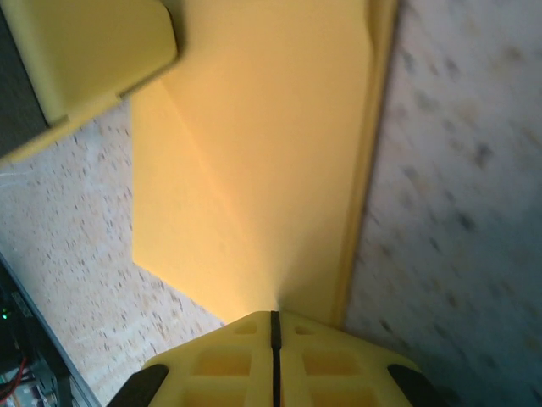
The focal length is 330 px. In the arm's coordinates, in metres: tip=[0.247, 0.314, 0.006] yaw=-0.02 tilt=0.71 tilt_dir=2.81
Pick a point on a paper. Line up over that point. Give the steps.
Paper: pixel (271, 153)
Going straight down, the gripper lands at: (281, 326)
Offset right in the image ≈ -0.002 m
Offset up in the image ≈ 0.049 m
Image right, in the arm's axes = (cos(yaw), sin(yaw)) = (cos(-0.02), sin(-0.02)) = (1.000, -0.020)
Image up, in the arm's axes = (-sin(yaw), cos(yaw)) = (0.020, 1.000)
Move = offset right × image right + offset up × image up = -0.002 × (1.000, -0.020) + 0.049 × (0.020, 1.000) = (-0.001, 0.049) m
Target = tip + move = (0.247, 0.314) + (-0.001, 0.049) = (0.246, 0.363) m
Distance to move = √((-0.001)² + 0.049²) = 0.049 m
Lined up to begin with (within 0.02 m)? 0.049 ≥ 0.02, so no
